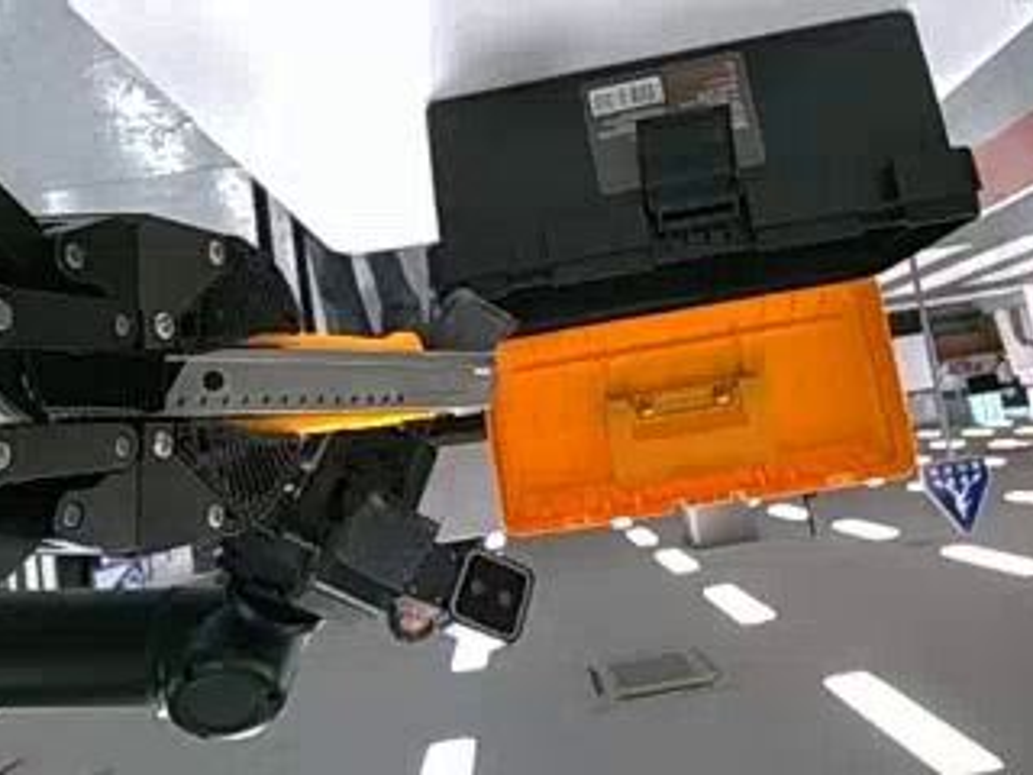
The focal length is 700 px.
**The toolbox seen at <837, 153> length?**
approximately 32.8 cm

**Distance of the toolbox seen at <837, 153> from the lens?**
approximately 44.5 cm

